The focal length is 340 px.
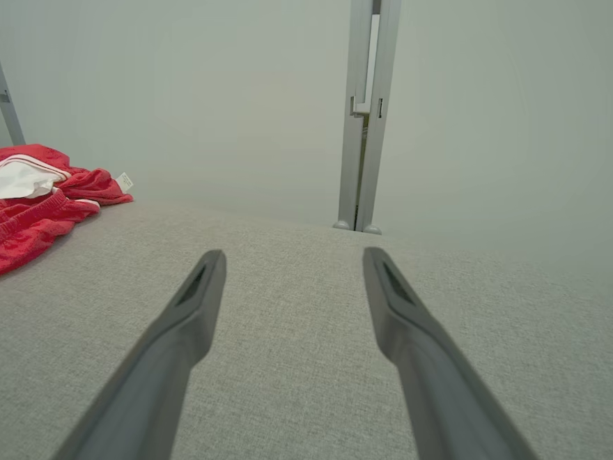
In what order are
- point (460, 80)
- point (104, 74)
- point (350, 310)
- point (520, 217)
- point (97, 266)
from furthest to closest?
point (104, 74) > point (520, 217) > point (460, 80) > point (97, 266) > point (350, 310)

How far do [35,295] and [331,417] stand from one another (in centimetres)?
30.0

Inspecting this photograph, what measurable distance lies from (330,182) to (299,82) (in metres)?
0.21

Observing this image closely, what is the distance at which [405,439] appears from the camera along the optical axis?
0.21 meters

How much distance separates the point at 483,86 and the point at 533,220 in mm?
267

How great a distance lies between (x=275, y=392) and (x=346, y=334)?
77 mm

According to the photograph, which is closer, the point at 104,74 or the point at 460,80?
the point at 460,80

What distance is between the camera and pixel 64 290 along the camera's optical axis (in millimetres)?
318

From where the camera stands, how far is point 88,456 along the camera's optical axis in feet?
0.16

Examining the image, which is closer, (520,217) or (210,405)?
(210,405)

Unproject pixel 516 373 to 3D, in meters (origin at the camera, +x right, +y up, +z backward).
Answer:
(0.152, -0.104, -0.255)

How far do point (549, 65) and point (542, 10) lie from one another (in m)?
0.08

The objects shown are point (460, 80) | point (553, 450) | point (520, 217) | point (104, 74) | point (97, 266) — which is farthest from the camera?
point (104, 74)

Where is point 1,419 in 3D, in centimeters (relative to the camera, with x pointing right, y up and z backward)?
(-20.3, -12.7, -20.7)

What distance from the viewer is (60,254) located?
376 millimetres

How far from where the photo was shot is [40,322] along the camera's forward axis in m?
0.28

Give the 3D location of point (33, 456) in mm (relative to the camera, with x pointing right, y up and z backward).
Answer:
(-166, -138, -189)

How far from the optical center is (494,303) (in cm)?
32.8

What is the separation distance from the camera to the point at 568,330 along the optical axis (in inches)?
11.81

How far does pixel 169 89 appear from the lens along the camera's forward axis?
76.5 cm

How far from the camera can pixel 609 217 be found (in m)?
0.63

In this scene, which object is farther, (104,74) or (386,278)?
(104,74)

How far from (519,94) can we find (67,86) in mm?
1019
